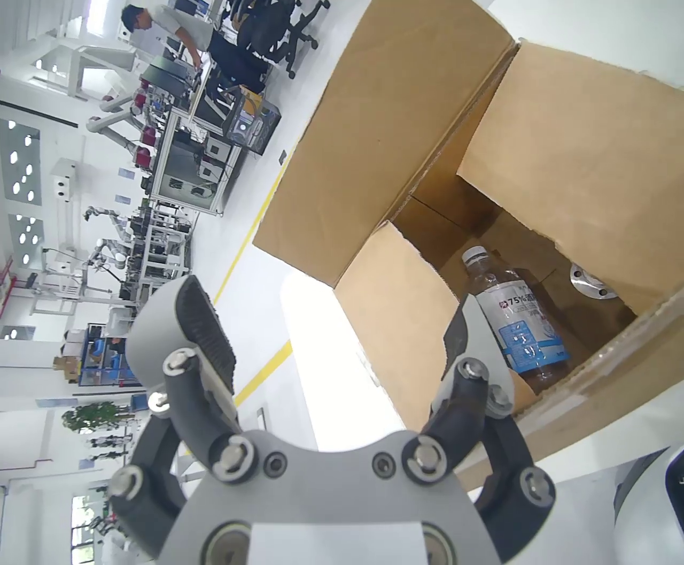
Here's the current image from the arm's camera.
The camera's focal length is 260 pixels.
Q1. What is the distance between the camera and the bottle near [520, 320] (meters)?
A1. Around 0.260 meters.

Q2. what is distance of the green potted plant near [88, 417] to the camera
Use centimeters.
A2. Around 426.0 centimeters.

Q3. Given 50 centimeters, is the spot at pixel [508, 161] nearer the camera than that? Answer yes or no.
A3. Yes.

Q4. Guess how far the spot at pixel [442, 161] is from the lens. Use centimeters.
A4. Around 25.4 centimeters.

